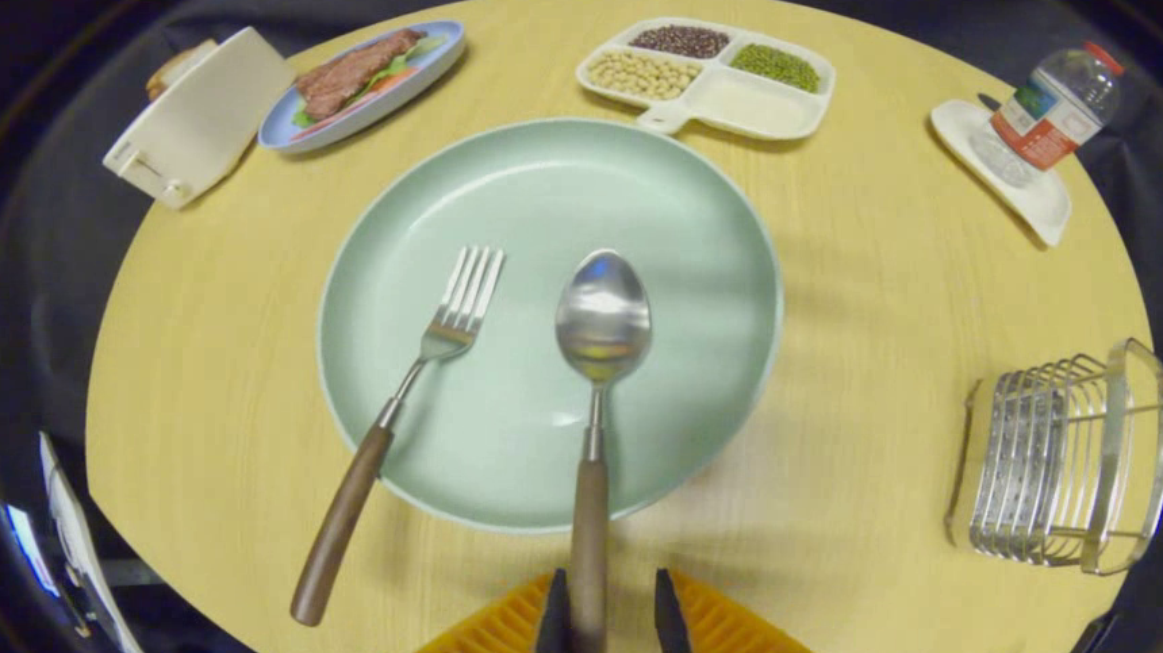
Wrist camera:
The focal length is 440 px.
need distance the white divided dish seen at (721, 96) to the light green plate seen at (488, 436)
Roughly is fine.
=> roughly 259 mm
